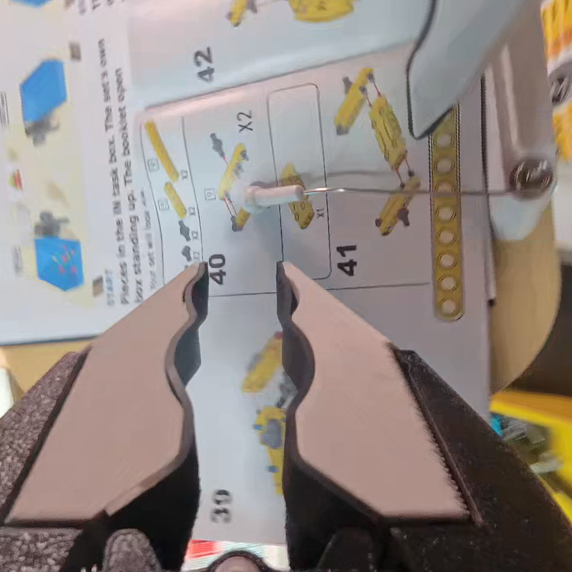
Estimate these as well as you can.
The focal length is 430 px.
Which one is closer up, the spot at pixel (501,487) or the spot at pixel (297,114)?
[a] the spot at pixel (297,114) [b] the spot at pixel (501,487)
b
Estimate how far the spot at pixel (501,487) lies from the spot at pixel (41,300) in the physical scene.
[a] 59.7 cm [b] 34.4 cm [c] 19.8 cm
c
How much distance separates the camera from the spot at pixel (164,31)?
[a] 33.8 cm [b] 9.5 cm [c] 17.9 cm [d] 63.9 cm
c
Is the spot at pixel (337,316) nearer to the camera than the spot at pixel (41,300), or the other way round?
[a] the spot at pixel (337,316) [b] the spot at pixel (41,300)
a
Which would the camera see as farther away: the spot at pixel (400,377) or the spot at pixel (515,213)?
[a] the spot at pixel (515,213) [b] the spot at pixel (400,377)
a
If I drew a straight line from the spot at pixel (515,213) to the spot at pixel (337,316), how long would it be?
[a] 11.7 cm [b] 7.9 cm
b
How far do you reckon the spot at pixel (297,114) is from the spot at pixel (400,377)?
[a] 6.7 cm [b] 2.4 cm [c] 4.0 cm [d] 11.0 cm
d
